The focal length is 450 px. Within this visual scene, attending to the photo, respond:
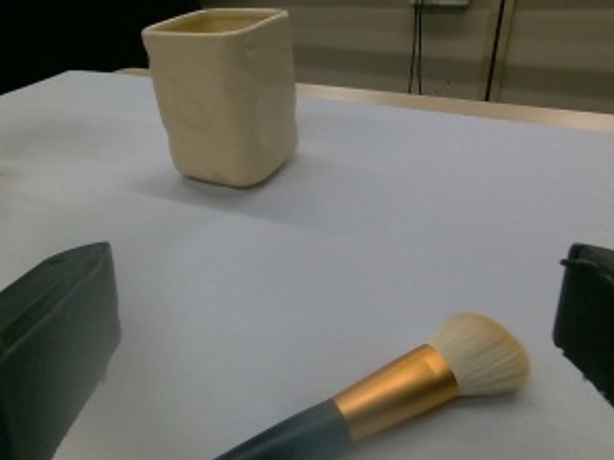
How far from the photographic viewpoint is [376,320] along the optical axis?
217 millimetres

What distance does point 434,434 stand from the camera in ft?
0.55

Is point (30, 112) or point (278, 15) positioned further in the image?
point (30, 112)

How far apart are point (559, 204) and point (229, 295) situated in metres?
0.21

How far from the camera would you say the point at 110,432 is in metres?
0.18

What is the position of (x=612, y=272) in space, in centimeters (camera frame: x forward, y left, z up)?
(7.7, -5.2, -0.7)

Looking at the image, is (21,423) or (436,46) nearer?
(21,423)

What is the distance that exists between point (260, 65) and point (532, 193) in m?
0.20

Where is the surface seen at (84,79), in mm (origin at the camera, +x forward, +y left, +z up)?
(604, 306, 206)

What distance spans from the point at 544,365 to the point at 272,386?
0.11 metres

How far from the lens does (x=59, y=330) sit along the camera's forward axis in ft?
0.22

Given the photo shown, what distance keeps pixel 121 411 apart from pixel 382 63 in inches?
59.84

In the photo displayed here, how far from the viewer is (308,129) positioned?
1.350 ft

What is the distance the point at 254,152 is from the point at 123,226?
101 mm

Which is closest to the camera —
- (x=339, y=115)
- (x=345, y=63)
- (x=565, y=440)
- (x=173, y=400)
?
(x=565, y=440)

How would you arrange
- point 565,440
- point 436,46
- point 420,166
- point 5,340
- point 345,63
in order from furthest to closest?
1. point 345,63
2. point 436,46
3. point 420,166
4. point 565,440
5. point 5,340

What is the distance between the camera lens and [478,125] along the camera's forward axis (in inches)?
15.69

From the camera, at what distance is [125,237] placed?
0.29 m

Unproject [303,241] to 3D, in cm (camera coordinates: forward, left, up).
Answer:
(27.2, 0.2, -0.7)

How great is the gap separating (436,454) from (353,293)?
0.09 metres

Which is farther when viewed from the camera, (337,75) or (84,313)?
(337,75)

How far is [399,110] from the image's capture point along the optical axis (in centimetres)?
43.8

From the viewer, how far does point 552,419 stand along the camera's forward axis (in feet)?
0.56
